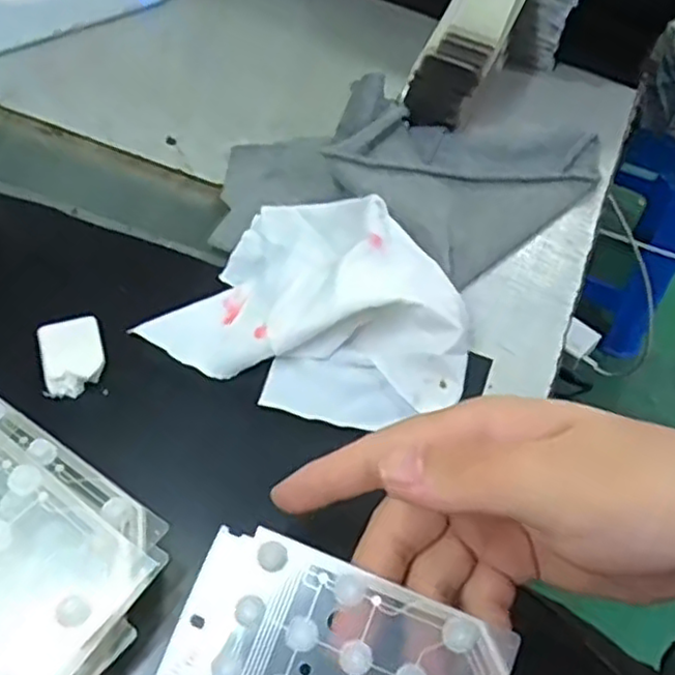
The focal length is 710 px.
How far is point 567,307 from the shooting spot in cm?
36.8

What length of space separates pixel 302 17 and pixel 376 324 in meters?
0.283

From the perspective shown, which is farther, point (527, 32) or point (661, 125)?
point (661, 125)

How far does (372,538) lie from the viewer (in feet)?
0.820

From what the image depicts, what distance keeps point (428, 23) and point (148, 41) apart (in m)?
0.190

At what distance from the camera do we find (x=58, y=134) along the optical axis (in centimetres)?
41.3

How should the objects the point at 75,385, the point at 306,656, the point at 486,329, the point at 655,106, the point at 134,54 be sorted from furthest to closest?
the point at 655,106
the point at 134,54
the point at 486,329
the point at 75,385
the point at 306,656

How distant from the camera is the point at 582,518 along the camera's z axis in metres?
0.202

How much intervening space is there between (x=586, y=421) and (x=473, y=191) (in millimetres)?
207

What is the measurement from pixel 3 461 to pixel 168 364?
0.083 meters

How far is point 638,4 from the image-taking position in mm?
443

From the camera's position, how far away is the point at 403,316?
1.049 ft

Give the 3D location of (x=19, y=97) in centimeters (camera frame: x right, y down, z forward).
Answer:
(-19.0, -14.3, 42.7)

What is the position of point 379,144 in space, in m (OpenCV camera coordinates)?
(0.023, -0.105, 0.390)

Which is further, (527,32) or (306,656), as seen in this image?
(527,32)

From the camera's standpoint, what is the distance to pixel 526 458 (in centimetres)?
20.6

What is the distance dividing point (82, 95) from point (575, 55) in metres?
0.322

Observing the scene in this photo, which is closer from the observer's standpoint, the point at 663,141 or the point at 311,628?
the point at 311,628

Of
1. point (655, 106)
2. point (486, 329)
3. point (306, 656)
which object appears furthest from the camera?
point (655, 106)

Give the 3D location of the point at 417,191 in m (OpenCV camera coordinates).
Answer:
(0.042, -0.077, 0.377)

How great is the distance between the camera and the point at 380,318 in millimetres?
324

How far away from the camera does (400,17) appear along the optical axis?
506 mm

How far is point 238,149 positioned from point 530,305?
0.187 meters
